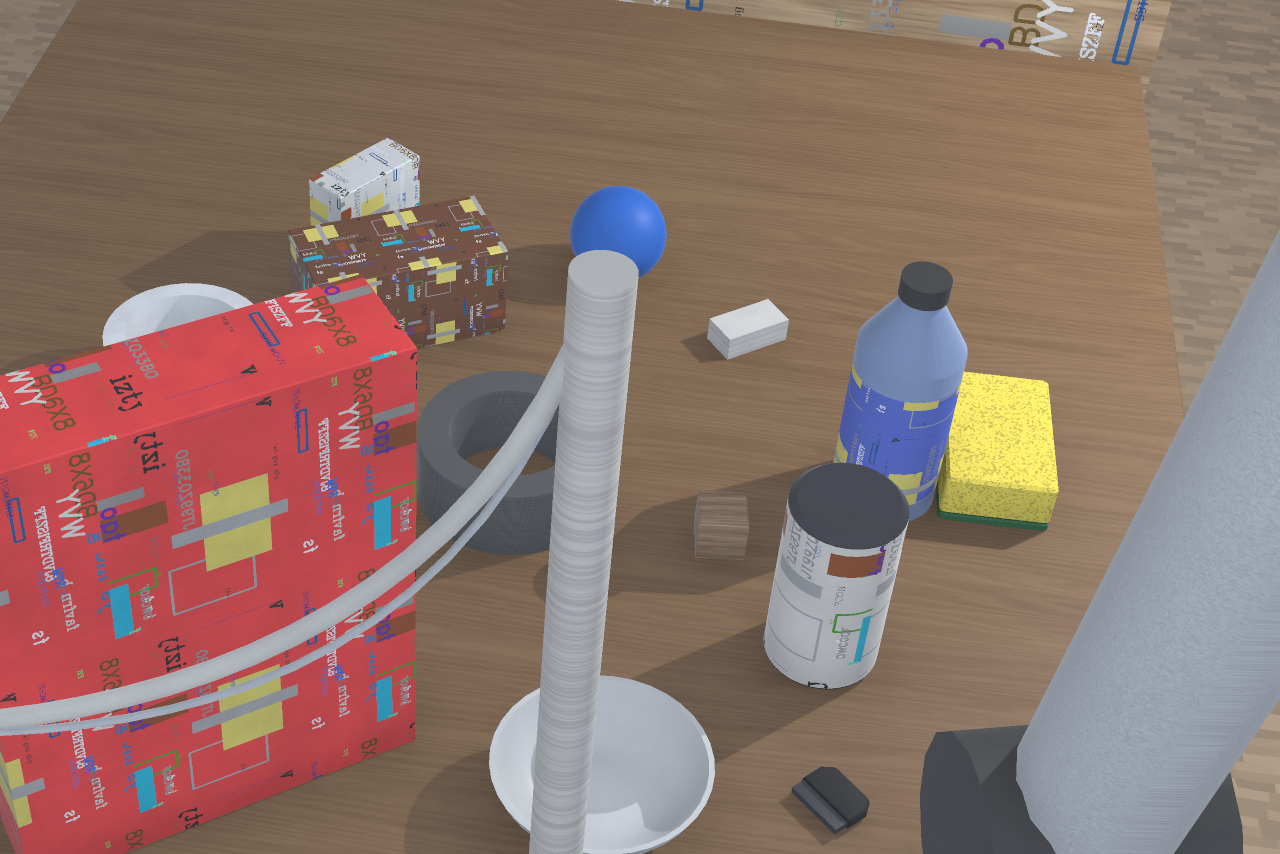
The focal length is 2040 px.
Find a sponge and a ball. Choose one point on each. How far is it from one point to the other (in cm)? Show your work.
Sponge: at (999, 454), depth ≈ 126.9 cm
Ball: at (620, 226), depth ≈ 137.8 cm
Offset in the image plane ≈ 28.1 cm
Depth offset = 137.8 - 126.9 = 10.9 cm
Total distance = √(offset in the image plane² + depth offset²) = √(28.1² + 10.9²) = 30.1 cm
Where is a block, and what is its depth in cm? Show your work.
Location: (747, 329)
Opposite edges: (710, 341), (785, 316)
Size in pixels = √((785 - 710)² + (341 - 316)²) = 79 px
Actual size ≈ 5.4 cm
Distance from the camera = focal length × actual size / size in pixels = 2040 × 5.4 / 79 = 139.4 cm
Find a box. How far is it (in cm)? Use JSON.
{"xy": [414, 266], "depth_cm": 131.2}
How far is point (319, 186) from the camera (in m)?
1.348
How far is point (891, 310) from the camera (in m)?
1.193
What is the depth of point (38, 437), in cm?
86.3
